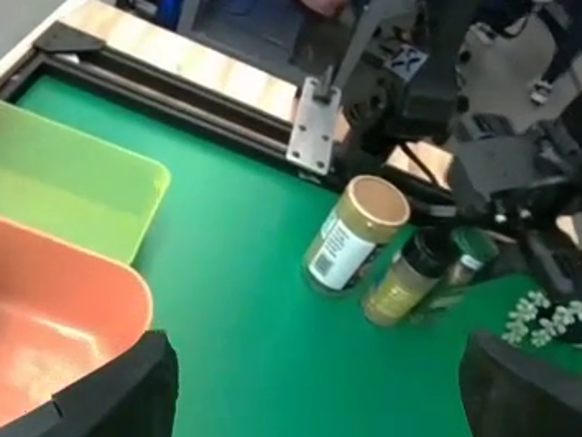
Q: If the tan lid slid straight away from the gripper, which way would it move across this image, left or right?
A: right
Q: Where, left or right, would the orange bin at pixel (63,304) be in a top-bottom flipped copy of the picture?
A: left
